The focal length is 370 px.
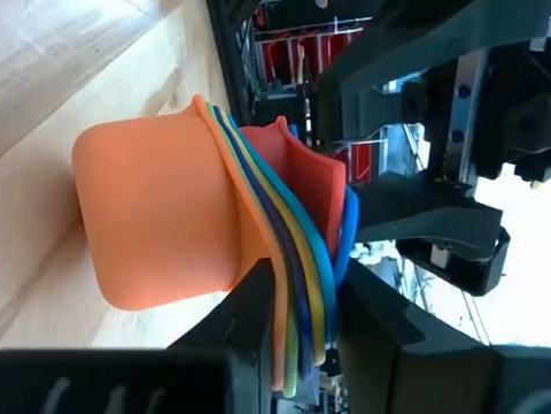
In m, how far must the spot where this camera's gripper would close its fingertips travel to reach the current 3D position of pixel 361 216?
0.043

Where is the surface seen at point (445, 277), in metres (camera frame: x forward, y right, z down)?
(0.194, 0.088, 0.036)

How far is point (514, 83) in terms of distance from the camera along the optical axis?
0.147 m

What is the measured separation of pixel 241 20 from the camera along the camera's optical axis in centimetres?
38.9

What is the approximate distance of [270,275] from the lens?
0.091 metres

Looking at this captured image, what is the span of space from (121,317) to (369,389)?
16.5cm

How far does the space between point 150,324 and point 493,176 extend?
8.07 inches

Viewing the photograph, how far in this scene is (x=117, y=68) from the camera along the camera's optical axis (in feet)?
0.670

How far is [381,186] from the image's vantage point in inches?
6.25

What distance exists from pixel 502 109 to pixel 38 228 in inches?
7.60

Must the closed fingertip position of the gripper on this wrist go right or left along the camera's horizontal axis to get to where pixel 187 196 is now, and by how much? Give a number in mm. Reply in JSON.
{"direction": "left", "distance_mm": 35}

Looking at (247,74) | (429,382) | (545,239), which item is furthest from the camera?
(545,239)

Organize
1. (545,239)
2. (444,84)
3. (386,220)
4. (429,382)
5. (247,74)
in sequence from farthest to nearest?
(545,239), (247,74), (444,84), (386,220), (429,382)

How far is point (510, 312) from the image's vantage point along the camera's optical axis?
12.307 feet

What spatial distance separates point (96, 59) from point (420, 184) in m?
0.170

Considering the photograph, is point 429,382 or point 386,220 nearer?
point 429,382

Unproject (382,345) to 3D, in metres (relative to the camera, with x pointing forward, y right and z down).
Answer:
(0.063, 0.018, 0.023)

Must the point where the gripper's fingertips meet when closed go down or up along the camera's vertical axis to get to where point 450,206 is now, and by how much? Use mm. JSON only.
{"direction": "up", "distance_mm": 19}

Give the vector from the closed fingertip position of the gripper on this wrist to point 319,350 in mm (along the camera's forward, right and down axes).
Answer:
(-20, 4, 15)

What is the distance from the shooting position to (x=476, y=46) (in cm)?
12.3

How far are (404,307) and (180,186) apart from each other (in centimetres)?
7.7

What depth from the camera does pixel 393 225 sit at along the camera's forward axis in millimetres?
144

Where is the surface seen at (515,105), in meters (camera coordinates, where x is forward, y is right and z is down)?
(0.151, 0.096, -0.040)

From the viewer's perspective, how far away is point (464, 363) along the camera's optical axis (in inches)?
1.65

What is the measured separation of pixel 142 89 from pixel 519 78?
7.91 inches

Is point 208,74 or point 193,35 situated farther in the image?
point 208,74

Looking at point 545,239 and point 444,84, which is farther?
point 545,239
